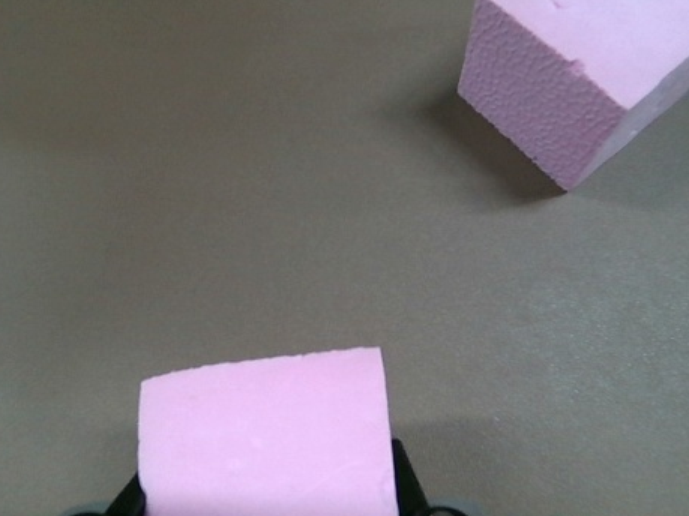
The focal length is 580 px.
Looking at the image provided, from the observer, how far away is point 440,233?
0.722 feet

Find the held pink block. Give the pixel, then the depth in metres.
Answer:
[263,468], 0.127 metres

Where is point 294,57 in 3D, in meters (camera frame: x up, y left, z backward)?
(0.086, 0.021, -0.248)

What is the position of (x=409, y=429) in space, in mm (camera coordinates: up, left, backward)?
(-59, -22, -200)

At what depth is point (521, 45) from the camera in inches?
7.22

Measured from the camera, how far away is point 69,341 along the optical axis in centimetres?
21.7

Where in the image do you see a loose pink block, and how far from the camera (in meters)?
(607, 32), 0.173 meters

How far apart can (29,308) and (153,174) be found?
7.2 centimetres

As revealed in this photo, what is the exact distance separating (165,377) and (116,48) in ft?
0.60

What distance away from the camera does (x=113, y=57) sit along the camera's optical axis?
254 millimetres

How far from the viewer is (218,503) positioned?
12.5cm

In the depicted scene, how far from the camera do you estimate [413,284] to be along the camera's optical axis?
21.5 centimetres

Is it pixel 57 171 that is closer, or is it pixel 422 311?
pixel 422 311

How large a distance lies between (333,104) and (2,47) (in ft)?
0.52

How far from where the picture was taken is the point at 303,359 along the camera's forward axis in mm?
137

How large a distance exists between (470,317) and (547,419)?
4.2 cm

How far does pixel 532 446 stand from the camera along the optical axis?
0.643ft

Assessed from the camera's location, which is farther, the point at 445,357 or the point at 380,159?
the point at 380,159

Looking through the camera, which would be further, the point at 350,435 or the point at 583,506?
the point at 583,506
